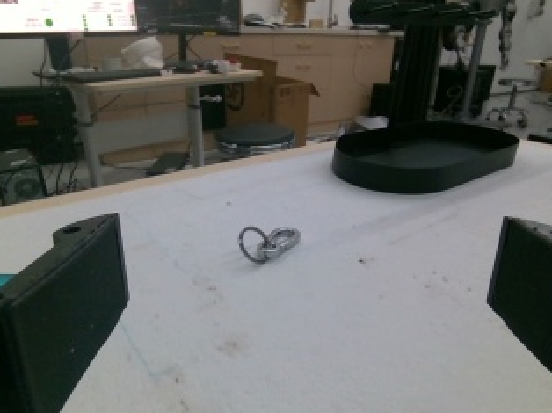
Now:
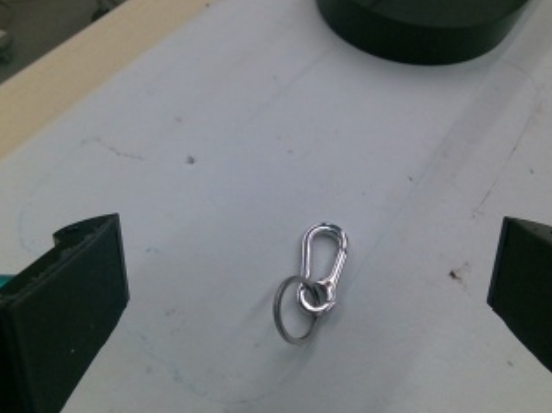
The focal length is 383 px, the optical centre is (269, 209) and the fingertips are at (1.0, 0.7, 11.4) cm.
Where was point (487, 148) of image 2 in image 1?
[411, 223]
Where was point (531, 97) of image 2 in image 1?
[452, 211]
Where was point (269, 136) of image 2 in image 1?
[277, 202]
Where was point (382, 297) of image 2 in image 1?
[311, 260]
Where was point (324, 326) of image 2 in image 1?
[270, 263]
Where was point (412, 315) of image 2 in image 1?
[326, 269]
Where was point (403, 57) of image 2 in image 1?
[373, 185]
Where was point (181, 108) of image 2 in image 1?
[235, 187]
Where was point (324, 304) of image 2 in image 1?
[273, 249]
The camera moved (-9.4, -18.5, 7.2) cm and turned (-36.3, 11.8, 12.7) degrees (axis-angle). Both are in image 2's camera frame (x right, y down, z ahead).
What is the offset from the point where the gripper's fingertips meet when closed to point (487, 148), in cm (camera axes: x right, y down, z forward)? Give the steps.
In image 1: (411, 223)
Lens distortion: small
Corrected for the turn = (411, 223) rotated by (36.3, -11.8, -12.7) degrees = (315, -74)
Parallax in y = -74 − 148 = -222 px
Pixels from centre = -74 − 209 = -283 px
Depth = (focal length × move down − pixels from centre × move ahead) ÷ parallax = (383 × (-18.5) − (-283) × 7.2) ÷ (-222) = (-7085.5 − (-2037.6)) ÷ (-222) = -5047.9 ÷ (-222) = 22.7 cm
Right of the camera ≈ 13.1 cm
Down from the camera ≈ -3.6 cm
Offset = (right, down, depth) − fingertips = (13.1, -3.6, 22.7) − (1.0, 0.7, 11.4) = (12.1, -4.3, 11.3) cm
If I closed now, would that point be between the fingertips? no
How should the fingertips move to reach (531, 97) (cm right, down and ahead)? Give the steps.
In image 1: (452, 211)
Lens distortion: small
Corrected for the turn = (452, 211) rotated by (36.3, -11.8, -12.7) degrees = (360, -100)
Parallax in y = -100 − 97 = -197 px
Pixels from centre = -100 − 209 = -309 px
Depth = (focal length × move down − pixels from centre × move ahead) ÷ parallax = (383 × (-18.5) − (-309) × 7.2) ÷ (-197) = (-7085.5 − (-2224.8)) ÷ (-197) = -4860.7 ÷ (-197) = 24.7 cm
Right of the camera ≈ 17.1 cm
Down from the camera ≈ -7.3 cm
Offset = (right, down, depth) − fingertips = (17.1, -7.3, 24.7) − (1.0, 0.7, 11.4) = (16.1, -8.0, 13.3) cm
If I closed now, would that point be between the fingertips? no
